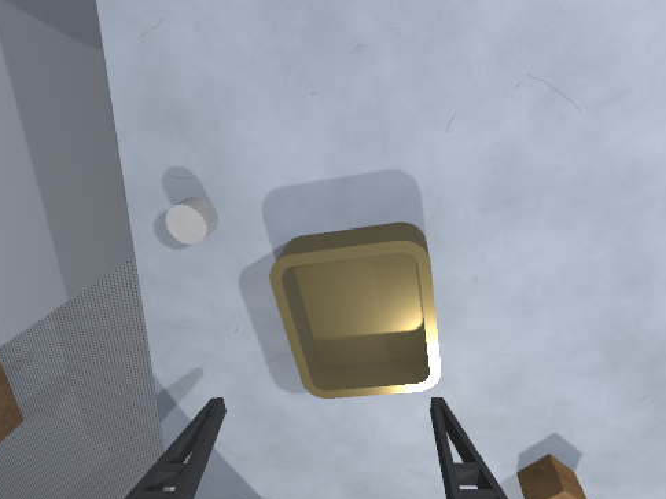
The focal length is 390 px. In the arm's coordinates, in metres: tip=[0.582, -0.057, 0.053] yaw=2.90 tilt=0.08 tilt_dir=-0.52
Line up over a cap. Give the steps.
Cap: pixel (191, 220)
Where the gripper would land: (359, 256)
Offset right in the image ≈ -0.100 m
Offset up in the image ≈ 0.012 m
Image right, in the arm's axes = (cos(yaw), sin(yaw)) = (cos(2.90), sin(2.90)) = (-0.971, 0.239)
Image up, in the arm's axes = (-sin(yaw), cos(yaw)) = (-0.239, -0.971)
Move = offset right · image right + offset up · image up = -0.100 · (-0.971, 0.239) + 0.012 · (-0.239, -0.971) = (0.094, -0.036) m
Target = tip + move = (0.582, -0.057) + (0.094, -0.036) = (0.676, -0.093) m
Length of the move = √(0.094² + (-0.036)²) = 0.101 m
Lined up before the move (within 0.02 m)? 0.101 ≥ 0.02, so no
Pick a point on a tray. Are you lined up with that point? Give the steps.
Tray: pixel (360, 311)
Where the gripper would land: (359, 256)
Offset right in the image ≈ -0.002 m
Offset up in the image ≈ -0.053 m
Image right, in the arm's axes = (cos(yaw), sin(yaw)) = (cos(2.90), sin(2.90)) = (-0.971, 0.239)
Image up, in the arm's axes = (-sin(yaw), cos(yaw)) = (-0.239, -0.971)
Move = offset right · image right + offset up · image up = -0.002 · (-0.971, 0.239) + (-0.053) · (-0.239, -0.971) = (0.015, 0.051) m
Target = tip + move = (0.582, -0.057) + (0.015, 0.051) = (0.597, -0.006) m
Length of the move = √(0.015² + 0.051²) = 0.053 m
Lined up (within 0.02 m)? 0.053 ≥ 0.02, so no
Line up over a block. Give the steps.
Block: pixel (552, 491)
Where the gripper would land: (359, 256)
Offset right in the image ≈ 0.152 m
Offset up in the image ≈ -0.193 m
Image right, in the arm's axes = (cos(yaw), sin(yaw)) = (cos(2.90), sin(2.90)) = (-0.971, 0.239)
Image up, in the arm's axes = (-sin(yaw), cos(yaw)) = (-0.239, -0.971)
Move = offset right · image right + offset up · image up = 0.152 · (-0.971, 0.239) + (-0.193) · (-0.239, -0.971) = (-0.101, 0.224) m
Target = tip + move = (0.582, -0.057) + (-0.101, 0.224) = (0.481, 0.167) m
Length of the move = √((-0.101)² + 0.224²) = 0.246 m
Lined up before the move (within 0.02 m)? 0.246 ≥ 0.02, so no
